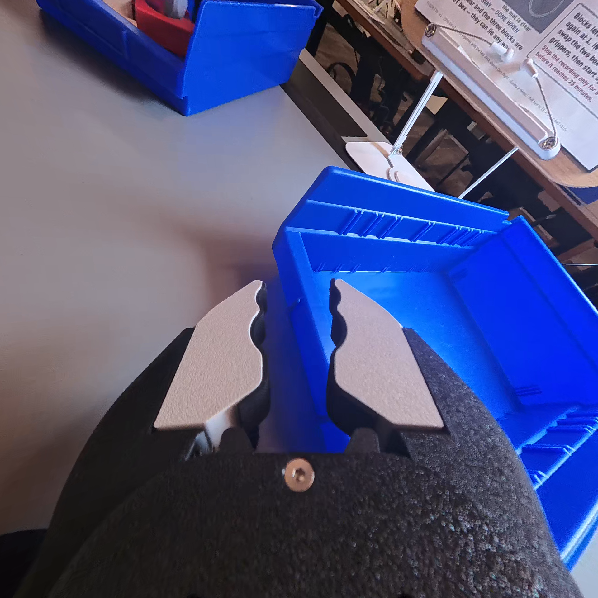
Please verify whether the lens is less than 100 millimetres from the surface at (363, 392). yes
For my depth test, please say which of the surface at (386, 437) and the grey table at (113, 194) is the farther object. the grey table at (113, 194)
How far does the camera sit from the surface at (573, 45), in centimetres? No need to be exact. roughly 25 centimetres
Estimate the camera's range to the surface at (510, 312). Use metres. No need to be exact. roughly 0.30 metres
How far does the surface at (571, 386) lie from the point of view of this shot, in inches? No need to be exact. roughly 10 inches
